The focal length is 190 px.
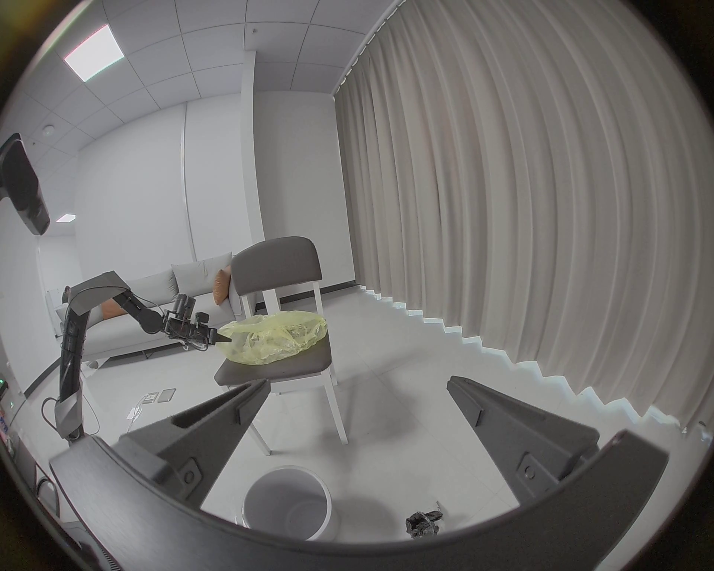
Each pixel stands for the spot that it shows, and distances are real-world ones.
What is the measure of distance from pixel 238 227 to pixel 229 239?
7.06 inches

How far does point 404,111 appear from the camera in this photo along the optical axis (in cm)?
113.5

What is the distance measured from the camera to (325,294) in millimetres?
2662

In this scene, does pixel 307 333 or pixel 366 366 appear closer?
pixel 307 333

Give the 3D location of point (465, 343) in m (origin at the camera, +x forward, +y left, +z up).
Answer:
(1.166, -0.737, -0.383)

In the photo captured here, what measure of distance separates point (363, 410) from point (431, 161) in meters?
1.612

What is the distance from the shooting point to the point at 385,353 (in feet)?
4.015

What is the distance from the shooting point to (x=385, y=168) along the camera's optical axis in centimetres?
159.8

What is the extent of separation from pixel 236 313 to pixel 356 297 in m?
1.379

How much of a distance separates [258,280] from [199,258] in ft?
6.244

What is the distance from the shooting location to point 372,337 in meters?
1.443

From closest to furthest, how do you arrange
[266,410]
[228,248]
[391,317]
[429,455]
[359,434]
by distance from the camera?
[429,455] < [359,434] < [266,410] < [391,317] < [228,248]

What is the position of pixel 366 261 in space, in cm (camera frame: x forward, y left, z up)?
(233.2, -12.5, 30.4)

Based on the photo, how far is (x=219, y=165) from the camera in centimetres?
178.6

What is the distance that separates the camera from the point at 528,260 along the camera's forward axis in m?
0.742

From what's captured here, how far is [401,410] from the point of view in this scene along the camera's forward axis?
0.769 meters

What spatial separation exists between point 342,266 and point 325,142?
176.6 cm

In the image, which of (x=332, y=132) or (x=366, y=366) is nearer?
(x=366, y=366)

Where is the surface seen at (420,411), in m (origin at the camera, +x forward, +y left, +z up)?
(0.749, -0.287, -0.560)

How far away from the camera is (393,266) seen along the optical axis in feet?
6.027

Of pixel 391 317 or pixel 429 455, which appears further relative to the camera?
pixel 391 317

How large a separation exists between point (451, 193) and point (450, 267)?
19.27 inches

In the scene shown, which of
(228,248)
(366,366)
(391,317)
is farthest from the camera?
(228,248)
